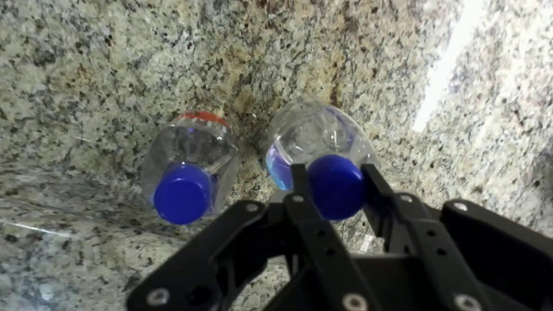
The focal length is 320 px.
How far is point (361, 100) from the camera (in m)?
0.365
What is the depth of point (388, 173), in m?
0.394
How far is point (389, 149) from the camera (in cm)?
38.6
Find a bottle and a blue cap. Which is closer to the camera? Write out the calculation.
Bottle: pixel (191, 159), depth: about 20.4 cm
Blue cap: pixel (183, 190), depth: about 17.1 cm
Compare the depths: 17.1 < 20.4
Closer: blue cap
